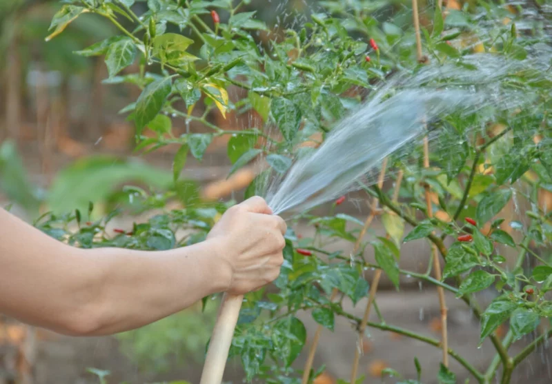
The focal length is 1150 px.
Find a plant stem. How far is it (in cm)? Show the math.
Position in the image: (415, 337)
Opposite edges: (334, 305), (483, 376)
Apparent size = sqrt((483 - 334)**2 + (376 - 305)**2) = 165 px
Physical size ~ 25.0 cm
Distance from the camera = focal length * physical size / apparent size = 1150 * 25.0 / 165 = 174.2 cm
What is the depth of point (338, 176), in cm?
160.9
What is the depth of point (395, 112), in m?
1.593
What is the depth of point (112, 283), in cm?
132.9
